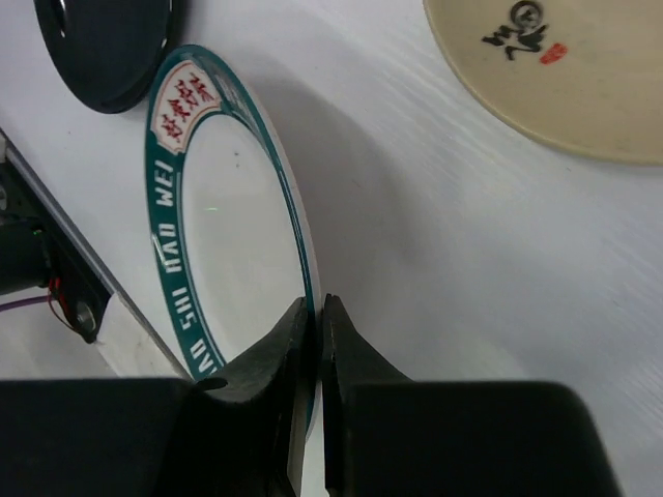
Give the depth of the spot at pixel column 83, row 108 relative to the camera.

That's 29.5 cm.

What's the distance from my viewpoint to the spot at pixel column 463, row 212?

I'd say 15.4 cm.

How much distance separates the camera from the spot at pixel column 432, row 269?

I'd say 16.8 cm.

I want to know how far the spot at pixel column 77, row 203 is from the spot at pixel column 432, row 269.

It's about 31.5 cm.

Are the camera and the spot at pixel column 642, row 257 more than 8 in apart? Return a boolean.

False

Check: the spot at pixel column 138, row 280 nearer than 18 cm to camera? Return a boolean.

False

